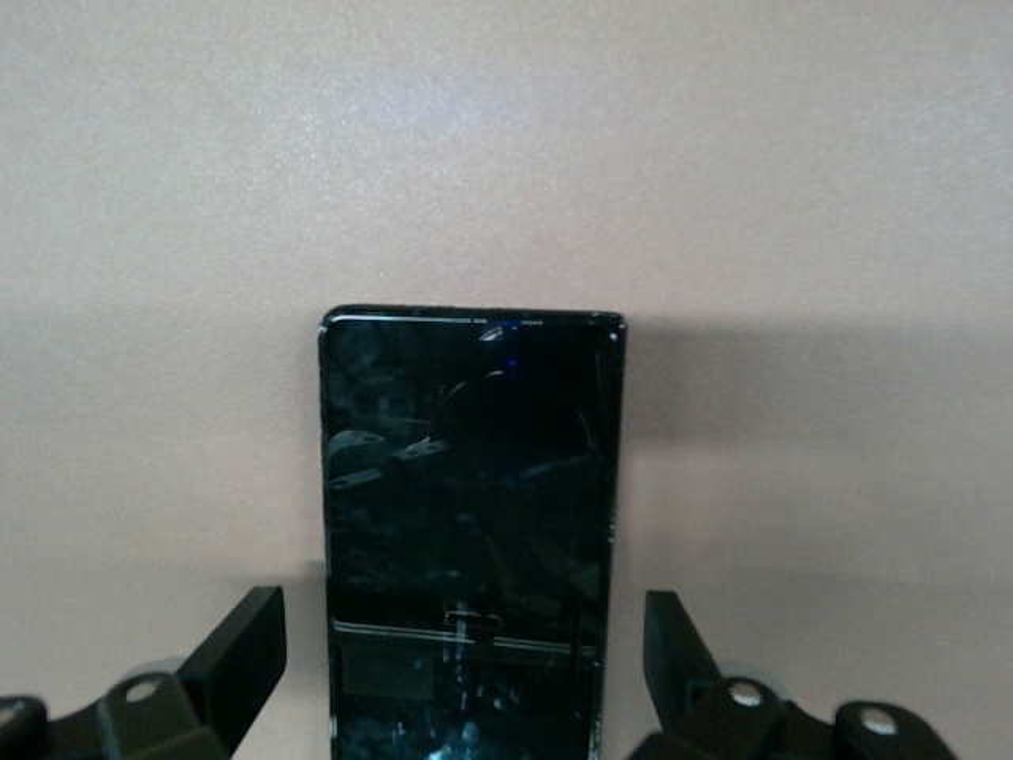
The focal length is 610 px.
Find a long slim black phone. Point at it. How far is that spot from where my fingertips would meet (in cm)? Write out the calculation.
Where the fingertips would meet: at (470, 605), depth ~ 16.4 cm
Long slim black phone: at (472, 418), depth ~ 14.1 cm
Forward = object depth - fingertip depth = 14.1 - 16.4 = -2.3 cm
Right of the fingertips ~ 0.2 cm
Down from the fingertips ~ -5.1 cm
Straight-line distance = sqrt(forward**2 + right**2 + down**2) = sqrt((-2.3)**2 + 0.2**2 + (-5.1)**2) = 5.6 cm
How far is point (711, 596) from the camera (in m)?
0.16
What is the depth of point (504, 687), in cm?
15.3
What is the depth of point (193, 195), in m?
0.15
